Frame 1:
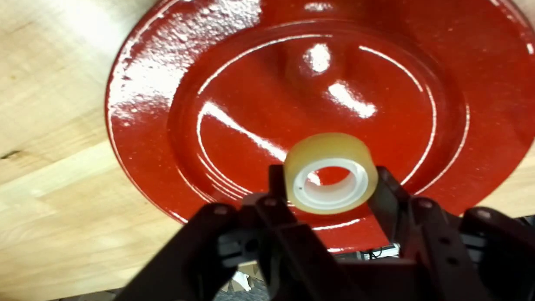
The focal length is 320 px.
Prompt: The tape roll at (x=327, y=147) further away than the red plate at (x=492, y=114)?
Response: no

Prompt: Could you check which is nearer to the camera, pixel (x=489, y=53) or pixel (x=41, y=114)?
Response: pixel (x=489, y=53)

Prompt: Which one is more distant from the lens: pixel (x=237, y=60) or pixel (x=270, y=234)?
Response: pixel (x=237, y=60)

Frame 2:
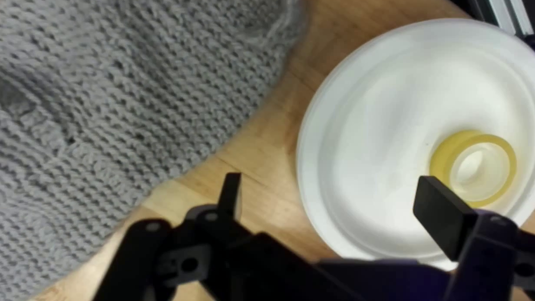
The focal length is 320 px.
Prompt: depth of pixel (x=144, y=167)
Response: 181mm

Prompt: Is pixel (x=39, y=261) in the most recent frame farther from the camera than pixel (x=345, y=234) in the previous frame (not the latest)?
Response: no

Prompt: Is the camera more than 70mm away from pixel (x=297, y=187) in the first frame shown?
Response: yes

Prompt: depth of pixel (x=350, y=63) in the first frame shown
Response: 181mm

